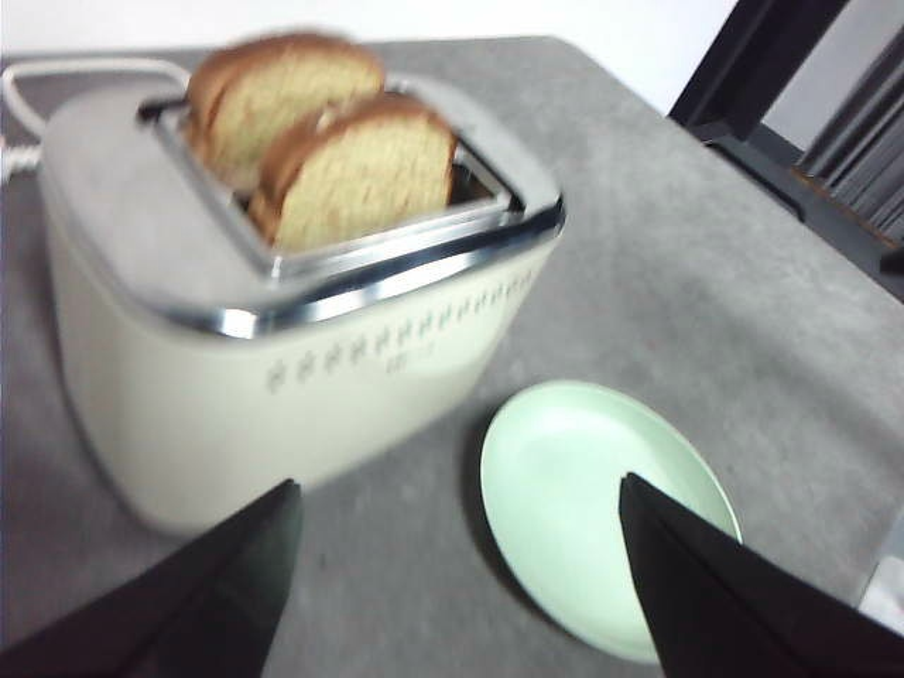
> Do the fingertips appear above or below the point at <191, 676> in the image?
The fingertips appear above the point at <191, 676> in the image.
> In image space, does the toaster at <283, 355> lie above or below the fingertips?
The toaster at <283, 355> appears above the fingertips in the camera image.
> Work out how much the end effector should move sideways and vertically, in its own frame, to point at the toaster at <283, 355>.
The gripper should go 7.4 cm to the left and 2.7 cm down.
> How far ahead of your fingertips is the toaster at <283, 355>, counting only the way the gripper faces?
Around 13.8 cm forward.
